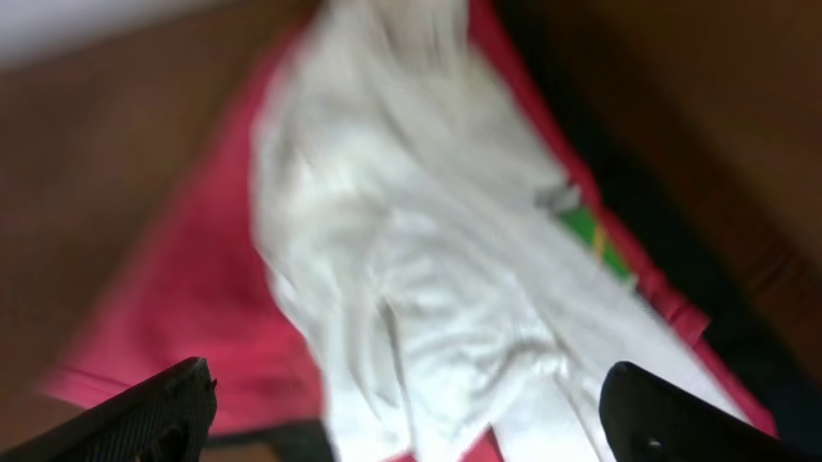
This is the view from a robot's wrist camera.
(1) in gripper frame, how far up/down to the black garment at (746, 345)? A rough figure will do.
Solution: Down 0.11 m.
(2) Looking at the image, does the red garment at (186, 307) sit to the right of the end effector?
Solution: No.
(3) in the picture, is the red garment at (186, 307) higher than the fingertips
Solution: Yes.
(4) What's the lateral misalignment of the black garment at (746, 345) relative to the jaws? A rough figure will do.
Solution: Right 0.23 m.
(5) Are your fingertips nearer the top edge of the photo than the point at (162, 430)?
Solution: Yes.
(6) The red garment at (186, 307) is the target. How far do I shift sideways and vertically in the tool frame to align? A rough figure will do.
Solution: Left 0.12 m, down 0.07 m.
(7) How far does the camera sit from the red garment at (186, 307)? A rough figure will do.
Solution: 0.23 m.
